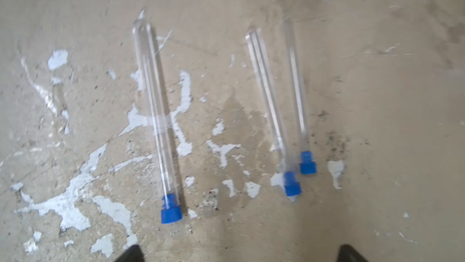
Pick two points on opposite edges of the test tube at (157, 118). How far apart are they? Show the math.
Real size ≈ 17.1 cm
Edges: (141, 13), (173, 222)
Size in the image = √((173 − 141)² + (222 − 13)²) = 211 px
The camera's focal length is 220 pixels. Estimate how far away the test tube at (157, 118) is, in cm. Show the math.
Depth = focal length × real size / size in the image = 220 × 17.1 / 211 = 17.8 cm
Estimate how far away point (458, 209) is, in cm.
29.5
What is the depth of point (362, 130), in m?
0.259
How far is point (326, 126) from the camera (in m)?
0.245
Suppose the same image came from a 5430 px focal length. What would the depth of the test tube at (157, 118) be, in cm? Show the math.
Depth = focal length × real size / size in the image = 5430 × 17.1 / 211 = 440.1 cm
